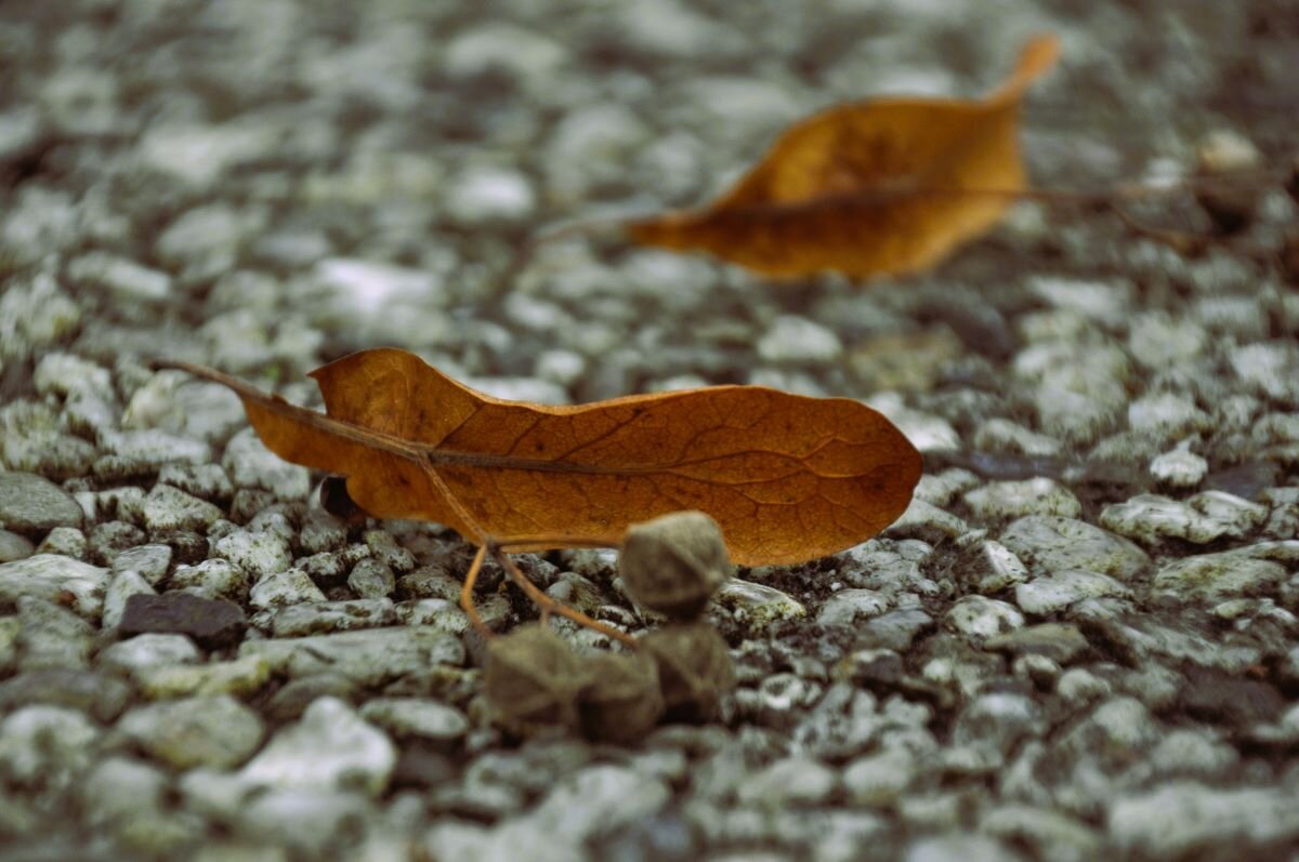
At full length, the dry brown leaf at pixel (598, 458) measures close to 65 mm.
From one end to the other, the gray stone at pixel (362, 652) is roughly 18 mm.
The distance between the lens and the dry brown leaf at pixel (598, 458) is 161 mm.
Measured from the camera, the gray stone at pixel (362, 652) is 152 mm away.
